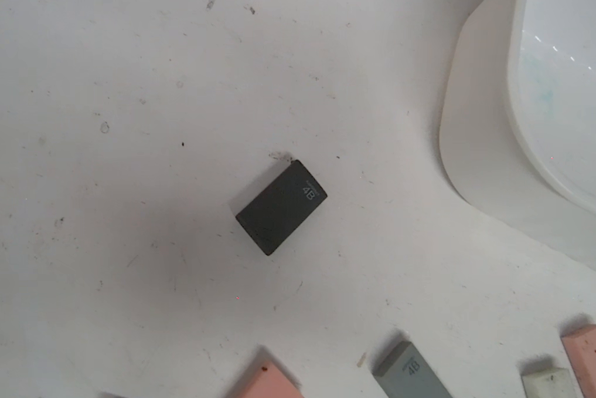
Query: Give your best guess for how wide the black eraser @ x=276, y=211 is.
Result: 2.4cm
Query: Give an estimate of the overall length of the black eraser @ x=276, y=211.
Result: 4.5cm
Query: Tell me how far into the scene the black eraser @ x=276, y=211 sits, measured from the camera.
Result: 19.9cm
